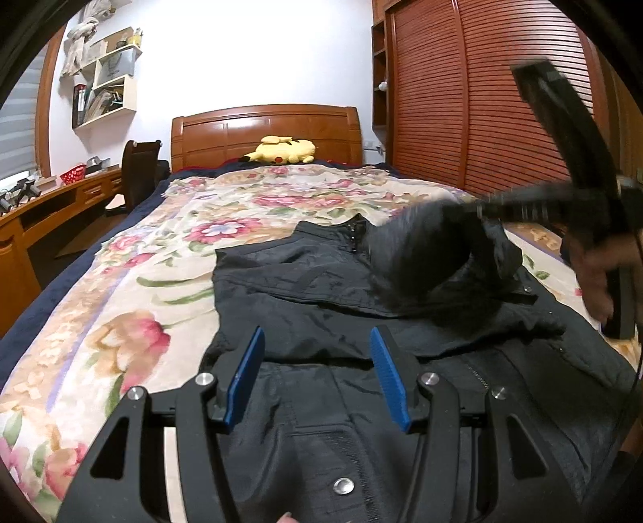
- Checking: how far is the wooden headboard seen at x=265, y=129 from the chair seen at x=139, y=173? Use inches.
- roughly 38.3 in
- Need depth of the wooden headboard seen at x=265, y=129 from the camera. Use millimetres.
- roughly 1575 mm
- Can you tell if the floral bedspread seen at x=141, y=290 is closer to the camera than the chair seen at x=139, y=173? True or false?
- true
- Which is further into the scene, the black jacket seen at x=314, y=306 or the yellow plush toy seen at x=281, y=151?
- the yellow plush toy
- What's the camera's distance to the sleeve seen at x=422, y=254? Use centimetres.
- roughly 22.8 cm
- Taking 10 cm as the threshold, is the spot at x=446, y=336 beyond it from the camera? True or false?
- true
